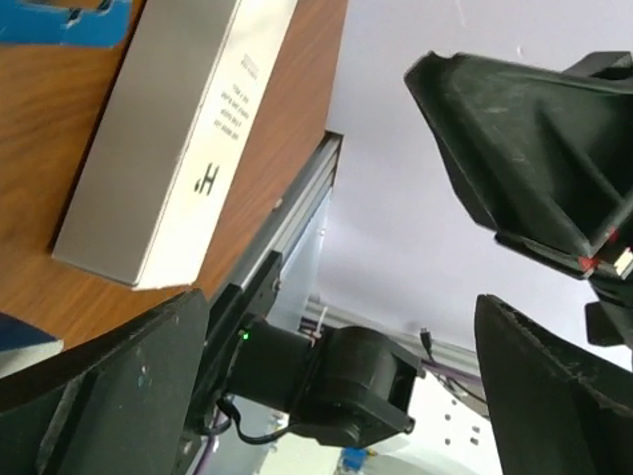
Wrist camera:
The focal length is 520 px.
(1) the camera and the surface at (349, 27) more than 1000 millimetres apart?
a. Yes
b. No
Solution: b
(2) Say the depth of the white razor box at pixel (200, 91).
a. 43 millimetres
b. 182 millimetres
c. 69 millimetres
d. 113 millimetres
Solution: b
(3) Checking: how far is the white razor box at pixel (200, 91) from the surface at (527, 228)?
a. 82 millimetres
b. 126 millimetres
c. 54 millimetres
d. 191 millimetres
Solution: b
(4) Between the surface at (128, 44) and the surface at (600, 252), how far is it?
a. 90 millimetres
b. 21 millimetres
c. 185 millimetres
d. 43 millimetres
Solution: c
(5) How far into the scene is the surface at (527, 228), counting from the camera?
a. 182 millimetres
b. 371 millimetres
Solution: a
